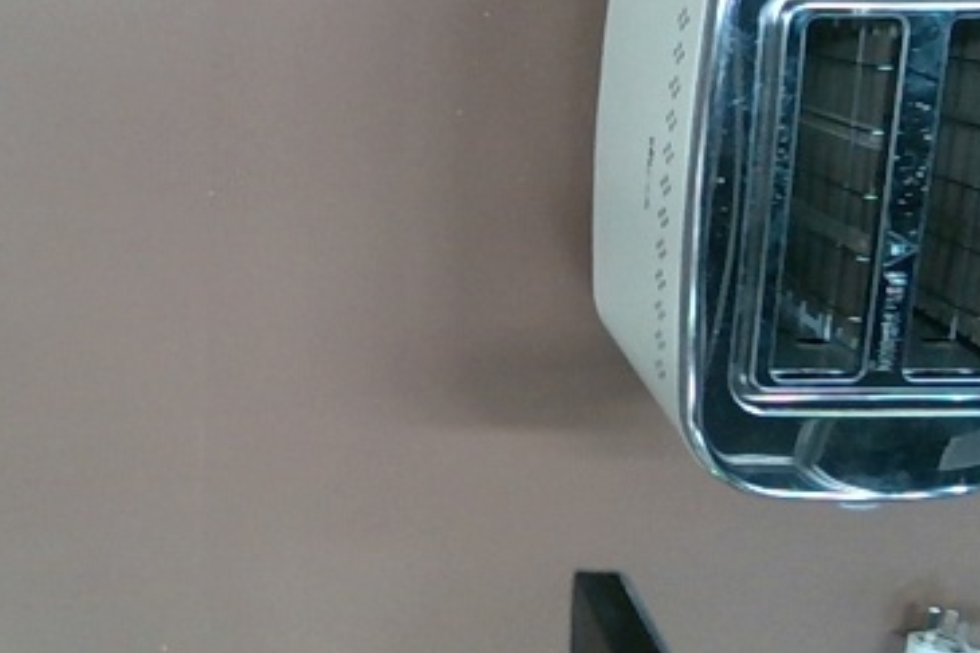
[request] how do i move the hand so it points straight at the toaster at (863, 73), left/right and up/down
[reply] Right by 21.2 centimetres / up by 8.6 centimetres.
[request] fingertips to the toaster, forward component along the gripper's axis only?
[reply] 24.1 centimetres.
